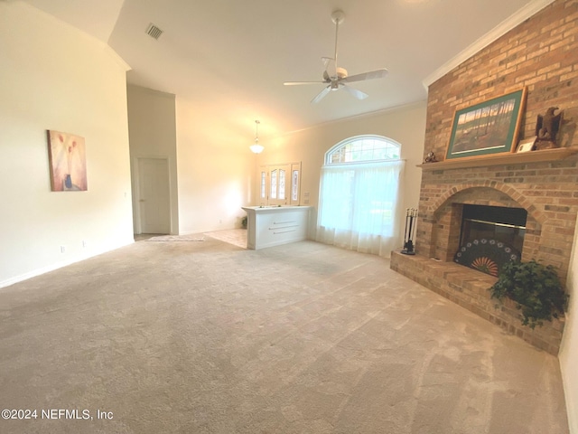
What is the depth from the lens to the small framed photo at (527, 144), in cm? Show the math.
Edges: (515, 152), (536, 136)
Actual size parallel to the image plane: about 26.2 cm
Size in pixels = sqrt((536 - 515)^2 + (152 - 136)^2) = 26 px
Focal length: about 230 px
Distance from the camera = focal length * actual size / size in pixels = 230 * 26.2 / 26 = 231.8 cm
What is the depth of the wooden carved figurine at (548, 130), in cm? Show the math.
Edges: (552, 106), (544, 148)
Actual size parallel to the image plane: about 39.9 cm
Size in pixels = sqrt((552 - 544)^2 + (148 - 106)^2) = 43 px
Distance from the camera = focal length * actual size / size in pixels = 230 * 39.9 / 43 = 213.4 cm
